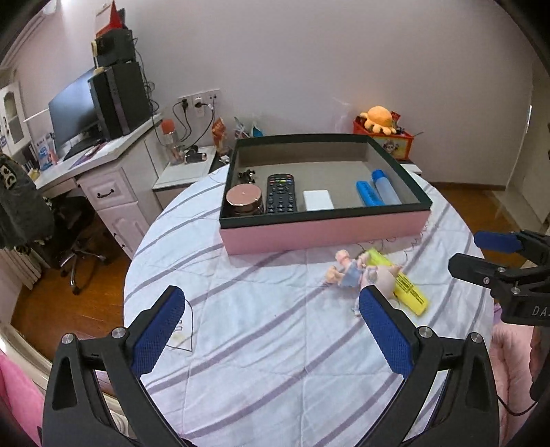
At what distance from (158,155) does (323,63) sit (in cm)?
103.1

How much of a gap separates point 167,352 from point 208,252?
13.8 cm

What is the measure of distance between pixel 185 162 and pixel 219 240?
942 millimetres

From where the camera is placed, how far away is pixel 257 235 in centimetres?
24.3

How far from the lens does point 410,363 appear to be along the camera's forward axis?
52 mm

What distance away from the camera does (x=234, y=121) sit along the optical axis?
3.602 ft

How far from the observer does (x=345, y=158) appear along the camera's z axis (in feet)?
1.342

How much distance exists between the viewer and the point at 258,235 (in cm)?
24.2

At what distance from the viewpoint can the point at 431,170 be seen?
133.2 centimetres

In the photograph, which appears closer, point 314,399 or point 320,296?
point 314,399

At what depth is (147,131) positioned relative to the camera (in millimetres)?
883

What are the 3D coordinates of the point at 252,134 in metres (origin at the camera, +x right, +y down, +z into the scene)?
(-0.090, -0.469, 1.009)

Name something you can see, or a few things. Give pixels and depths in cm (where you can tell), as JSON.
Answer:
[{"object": "black remote", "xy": [281, 193], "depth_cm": 31.6}, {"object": "desk", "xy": [103, 155], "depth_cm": 62.3}, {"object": "pink box", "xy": [323, 234], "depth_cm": 24.7}, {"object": "draped chair", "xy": [21, 206]}, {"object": "copper-lidded jar", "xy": [243, 196], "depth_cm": 25.6}, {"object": "blue marker", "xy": [368, 194], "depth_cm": 30.3}]

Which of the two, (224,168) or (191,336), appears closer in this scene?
(191,336)

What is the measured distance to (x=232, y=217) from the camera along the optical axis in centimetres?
25.2

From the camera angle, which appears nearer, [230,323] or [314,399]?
[314,399]

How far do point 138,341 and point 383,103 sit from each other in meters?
1.448

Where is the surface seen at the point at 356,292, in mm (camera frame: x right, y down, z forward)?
(96, 73, 213)
